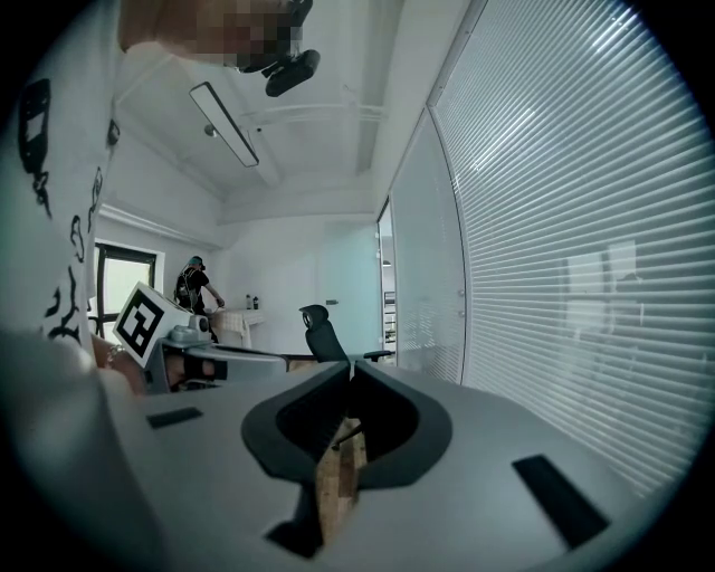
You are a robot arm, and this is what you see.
If I'm looking through this camera, how far away is pixel (326,237)? No need to be exact.
284 cm
Say the depth of pixel (241,301). No need to be exact.
267 cm
Tell me the distance from the viewpoint to pixel (486,247). No need to be exact.
57 cm
Tell me whether pixel (273,189) is closer to the camera than pixel (216,372). Reply YES or NO.
NO
If I'm looking through this camera, how far away is pixel (259,306)? No need to be exact.
268 cm
What's the distance from my viewpoint to pixel (429,251)? No need to be exact.
107 cm
Taking depth into account, what's the distance between pixel (429,251) and pixel (326,237)? No need to be exact.
211 cm
